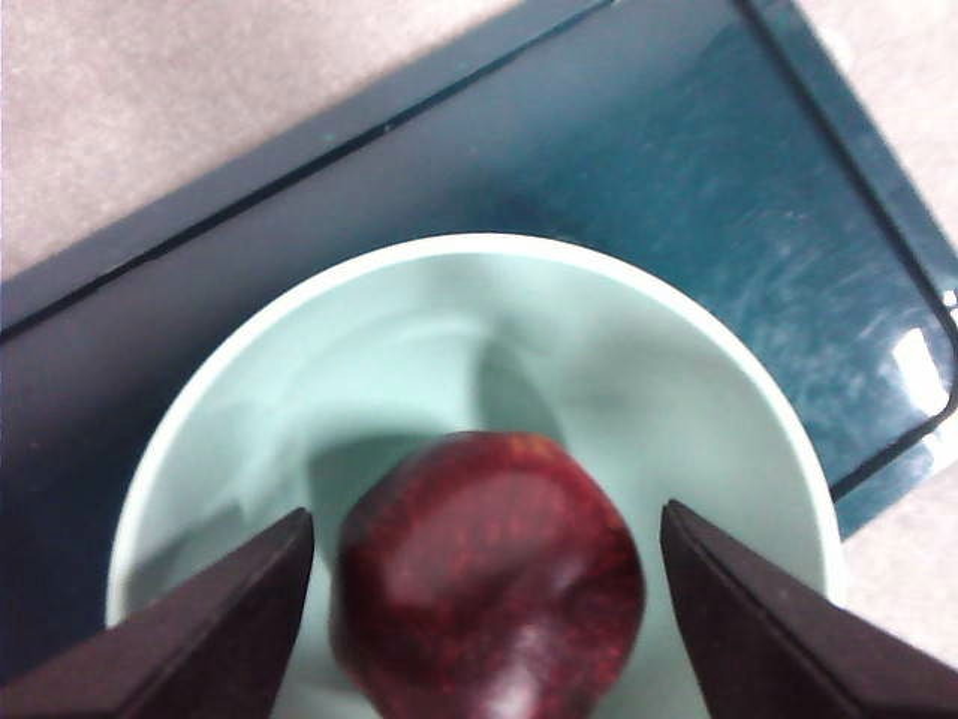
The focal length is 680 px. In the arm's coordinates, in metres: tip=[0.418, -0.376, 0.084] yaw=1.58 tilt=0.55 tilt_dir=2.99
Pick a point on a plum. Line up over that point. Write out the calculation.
Plum: pixel (493, 592)
Where the gripper would land: (495, 523)
Offset right in the picture ≈ -0.002 m
Offset up in the picture ≈ -0.009 m
Picture right, in the arm's axes = (cos(yaw), sin(yaw)) = (cos(1.58), sin(1.58)) = (-0.009, 1.000)
Picture up, in the arm's axes = (-sin(yaw), cos(yaw)) = (-1.000, -0.009)
Move = offset right × picture right + offset up × picture up = -0.002 × (-0.009, 1.000) + (-0.009) × (-1.000, -0.009) = (0.009, -0.002) m
New position = tip + move = (0.418, -0.376) + (0.009, -0.002) = (0.427, -0.378) m
Distance to move = √(0.009² + (-0.002)²) = 0.009 m
Lined up before moving (within 0.02 m)? 0.009 < 0.02, so yes
